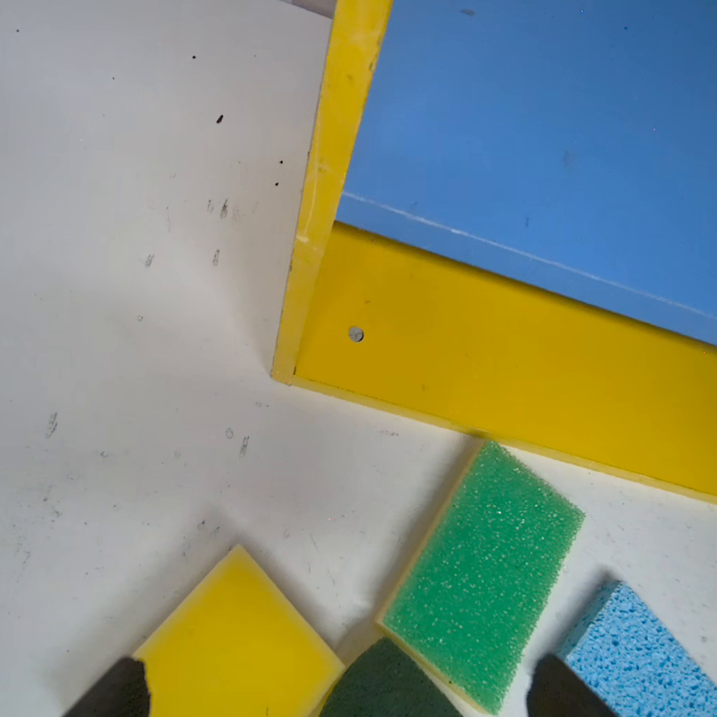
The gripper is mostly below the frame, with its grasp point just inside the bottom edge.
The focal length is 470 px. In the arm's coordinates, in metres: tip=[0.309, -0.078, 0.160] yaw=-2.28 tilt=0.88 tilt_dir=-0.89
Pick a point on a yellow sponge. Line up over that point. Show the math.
Yellow sponge: pixel (242, 667)
Spot straight below the gripper: (271, 647)
Offset right in the picture ≈ -0.011 m
Offset up in the picture ≈ -0.007 m
Picture right, in the arm's axes = (cos(yaw), sin(yaw)) = (cos(-2.28), sin(-2.28)) = (-0.651, -0.759)
Picture up, in the arm's axes = (-sin(yaw), cos(yaw)) = (0.759, -0.651)
Move = offset right · picture right + offset up · picture up = -0.011 · (-0.651, -0.759) + (-0.007) · (0.759, -0.651) = (0.002, 0.013) m
Goal = tip + move = (0.309, -0.078) + (0.002, 0.013) = (0.311, -0.065) m
Distance to move = √(0.002² + 0.013²) = 0.013 m
Lined up before moving (within 0.02 m)? 0.013 < 0.02, so yes
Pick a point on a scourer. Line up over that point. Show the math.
Scourer: pixel (465, 605)
Spot straight below the gripper: (271, 647)
Offset right in the picture ≈ 0.098 m
Offset up in the picture ≈ 0.015 m
Picture right, in the arm's axes = (cos(yaw), sin(yaw)) = (cos(-2.28), sin(-2.28)) = (-0.651, -0.759)
Picture up, in the arm's axes = (-sin(yaw), cos(yaw)) = (0.759, -0.651)
Move = offset right · picture right + offset up · picture up = 0.098 · (-0.651, -0.759) + 0.015 · (0.759, -0.651) = (-0.052, -0.084) m
Goal = tip + move = (0.309, -0.078) + (-0.052, -0.084) = (0.257, -0.162) m
Distance to move = √((-0.052)² + (-0.084)²) = 0.099 m
Lined up before moving (within 0.02 m)? 0.099 ≥ 0.02, so no
